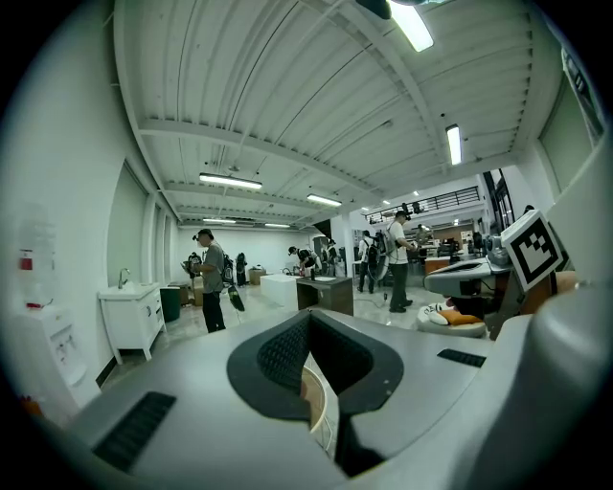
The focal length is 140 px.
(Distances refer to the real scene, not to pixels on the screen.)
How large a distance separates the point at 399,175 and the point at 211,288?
4465mm

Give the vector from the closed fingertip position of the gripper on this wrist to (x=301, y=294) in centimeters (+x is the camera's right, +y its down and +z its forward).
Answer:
(-11.9, 83.9, 226.8)

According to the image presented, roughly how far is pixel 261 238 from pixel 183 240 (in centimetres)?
291.5

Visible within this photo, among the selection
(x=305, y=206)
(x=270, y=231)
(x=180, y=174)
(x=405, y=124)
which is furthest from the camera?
(x=270, y=231)

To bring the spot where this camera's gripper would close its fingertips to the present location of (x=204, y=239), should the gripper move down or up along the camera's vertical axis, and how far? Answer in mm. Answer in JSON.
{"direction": "up", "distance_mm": 86}

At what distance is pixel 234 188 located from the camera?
326.4 cm

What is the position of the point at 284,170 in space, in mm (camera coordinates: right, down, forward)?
(-474, -1486, 2808)

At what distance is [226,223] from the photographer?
4.917 m

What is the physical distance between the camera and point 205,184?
9.223 ft

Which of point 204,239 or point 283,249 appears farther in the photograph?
point 283,249

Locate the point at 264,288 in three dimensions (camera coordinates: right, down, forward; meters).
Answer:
(-1.234, 1.341, 3.957)

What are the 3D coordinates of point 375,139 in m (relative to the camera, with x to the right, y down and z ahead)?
(1.129, -1.709, 1.967)

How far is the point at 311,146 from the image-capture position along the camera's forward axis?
2.167 metres

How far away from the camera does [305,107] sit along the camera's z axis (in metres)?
1.409

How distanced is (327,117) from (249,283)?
577.1cm

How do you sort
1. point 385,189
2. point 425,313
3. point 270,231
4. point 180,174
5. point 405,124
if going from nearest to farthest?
point 425,313, point 405,124, point 180,174, point 385,189, point 270,231

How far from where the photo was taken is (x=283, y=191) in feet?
12.360

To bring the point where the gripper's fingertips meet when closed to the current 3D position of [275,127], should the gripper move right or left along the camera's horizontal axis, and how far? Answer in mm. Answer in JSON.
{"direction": "left", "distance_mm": 463}

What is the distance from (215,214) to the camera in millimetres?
4275

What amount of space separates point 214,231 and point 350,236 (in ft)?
16.096

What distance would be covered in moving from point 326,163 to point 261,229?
365.2 centimetres

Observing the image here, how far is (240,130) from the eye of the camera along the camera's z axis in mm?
1634

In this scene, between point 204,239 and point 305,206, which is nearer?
point 204,239

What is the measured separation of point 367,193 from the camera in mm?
4070

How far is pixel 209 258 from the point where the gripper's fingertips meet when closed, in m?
1.974

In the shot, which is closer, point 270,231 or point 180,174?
point 180,174

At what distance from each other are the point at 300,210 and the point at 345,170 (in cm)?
251.2
